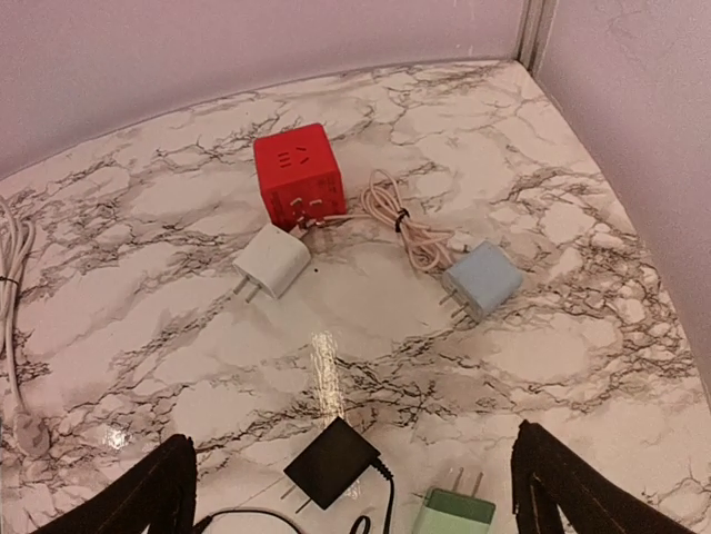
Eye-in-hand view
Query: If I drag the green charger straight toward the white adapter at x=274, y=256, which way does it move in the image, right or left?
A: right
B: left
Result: B
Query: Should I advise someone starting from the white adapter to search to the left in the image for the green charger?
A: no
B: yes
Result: A
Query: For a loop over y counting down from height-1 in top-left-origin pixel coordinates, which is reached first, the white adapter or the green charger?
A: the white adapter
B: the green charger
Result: B
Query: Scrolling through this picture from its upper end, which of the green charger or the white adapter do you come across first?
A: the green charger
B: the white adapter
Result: B
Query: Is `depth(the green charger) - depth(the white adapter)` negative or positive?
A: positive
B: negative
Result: B
